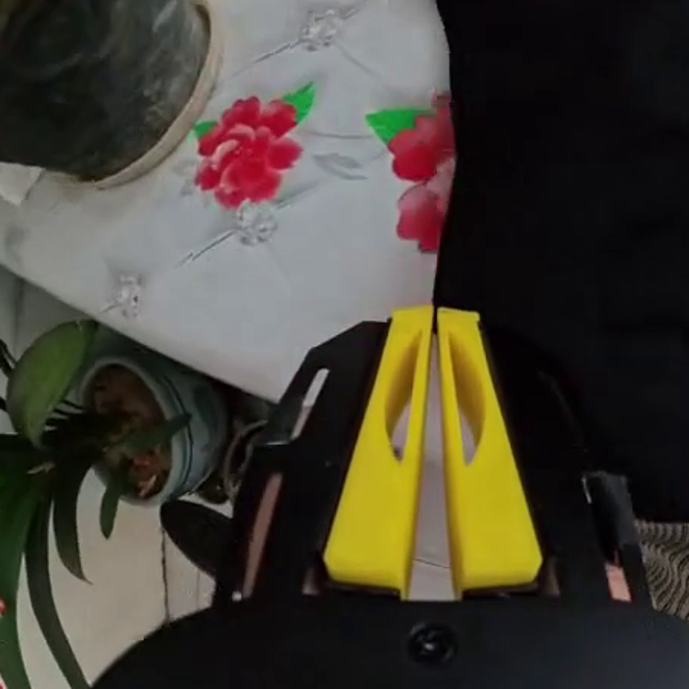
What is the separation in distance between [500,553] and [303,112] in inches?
9.19

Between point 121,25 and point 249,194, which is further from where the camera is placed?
point 249,194

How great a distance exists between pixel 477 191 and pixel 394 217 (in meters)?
0.042

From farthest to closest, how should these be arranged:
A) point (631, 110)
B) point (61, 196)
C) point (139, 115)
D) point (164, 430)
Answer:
point (164, 430), point (61, 196), point (139, 115), point (631, 110)

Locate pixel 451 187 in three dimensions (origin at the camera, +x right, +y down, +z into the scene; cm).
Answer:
(5.0, -7.6, 19.3)

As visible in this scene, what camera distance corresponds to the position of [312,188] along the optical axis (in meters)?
0.220

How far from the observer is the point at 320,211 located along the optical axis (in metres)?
0.218

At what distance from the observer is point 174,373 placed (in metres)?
0.629

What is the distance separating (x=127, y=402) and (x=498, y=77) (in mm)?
666

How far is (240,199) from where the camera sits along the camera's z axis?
0.234 meters

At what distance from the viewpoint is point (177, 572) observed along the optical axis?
1439 mm

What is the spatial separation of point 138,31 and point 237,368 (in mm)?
185

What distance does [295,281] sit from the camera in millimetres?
225

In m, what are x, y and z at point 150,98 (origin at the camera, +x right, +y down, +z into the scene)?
(-0.112, -0.128, 0.203)

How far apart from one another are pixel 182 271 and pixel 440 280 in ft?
0.506

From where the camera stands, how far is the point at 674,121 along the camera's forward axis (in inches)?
5.58

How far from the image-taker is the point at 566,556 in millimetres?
58

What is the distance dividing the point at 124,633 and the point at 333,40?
1765mm

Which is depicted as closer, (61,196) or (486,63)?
(486,63)

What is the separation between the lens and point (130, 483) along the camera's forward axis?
0.637 m

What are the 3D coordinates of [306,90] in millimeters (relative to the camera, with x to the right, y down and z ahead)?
(-27, -142, 221)

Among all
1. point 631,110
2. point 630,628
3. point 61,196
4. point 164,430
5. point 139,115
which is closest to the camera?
point 630,628

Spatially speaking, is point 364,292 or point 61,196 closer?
point 364,292
